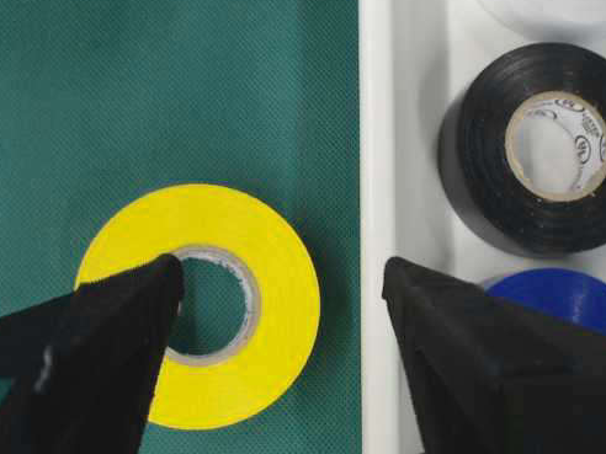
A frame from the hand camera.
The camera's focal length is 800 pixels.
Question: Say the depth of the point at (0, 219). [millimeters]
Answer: Around 255mm.

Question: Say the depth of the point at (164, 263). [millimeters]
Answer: Around 148mm.

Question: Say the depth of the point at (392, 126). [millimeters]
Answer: Around 233mm.

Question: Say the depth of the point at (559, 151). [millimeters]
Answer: Around 285mm.

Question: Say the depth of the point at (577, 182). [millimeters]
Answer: Around 280mm.

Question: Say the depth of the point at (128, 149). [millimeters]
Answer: Around 264mm.

